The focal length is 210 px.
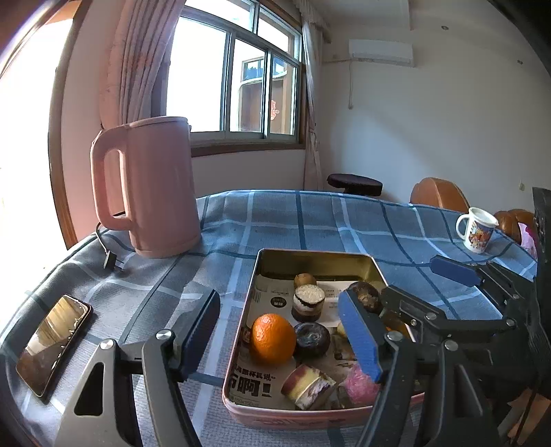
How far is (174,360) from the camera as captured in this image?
67 millimetres

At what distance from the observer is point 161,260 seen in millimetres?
309

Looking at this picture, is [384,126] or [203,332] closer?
[203,332]

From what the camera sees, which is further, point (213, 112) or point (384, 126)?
point (384, 126)

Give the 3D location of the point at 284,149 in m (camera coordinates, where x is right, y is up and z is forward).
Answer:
(0.075, 0.878, 2.004)

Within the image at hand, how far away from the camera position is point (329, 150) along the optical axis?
251.8 cm

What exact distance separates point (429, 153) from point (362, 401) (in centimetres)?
269.4

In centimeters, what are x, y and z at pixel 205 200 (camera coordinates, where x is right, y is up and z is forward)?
(-16.5, 8.3, 46.3)

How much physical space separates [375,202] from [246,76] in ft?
5.32

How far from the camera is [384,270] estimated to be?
11.93 inches

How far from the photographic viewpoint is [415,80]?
1565 mm

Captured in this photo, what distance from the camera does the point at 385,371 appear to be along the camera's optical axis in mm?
61

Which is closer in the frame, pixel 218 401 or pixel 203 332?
pixel 203 332

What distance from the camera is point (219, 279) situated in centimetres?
27.5

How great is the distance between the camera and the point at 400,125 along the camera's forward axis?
193.2cm

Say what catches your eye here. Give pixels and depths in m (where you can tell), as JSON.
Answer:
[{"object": "pink kettle", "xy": [151, 185], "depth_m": 0.277}, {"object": "mug", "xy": [476, 228]}, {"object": "phone", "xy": [55, 338]}, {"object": "dark round fruit", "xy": [311, 338], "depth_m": 0.170}, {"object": "orange", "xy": [273, 338], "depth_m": 0.148}, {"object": "tin tray", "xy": [256, 275]}]

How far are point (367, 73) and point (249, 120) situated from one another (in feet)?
5.52

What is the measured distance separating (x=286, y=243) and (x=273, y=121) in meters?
1.98
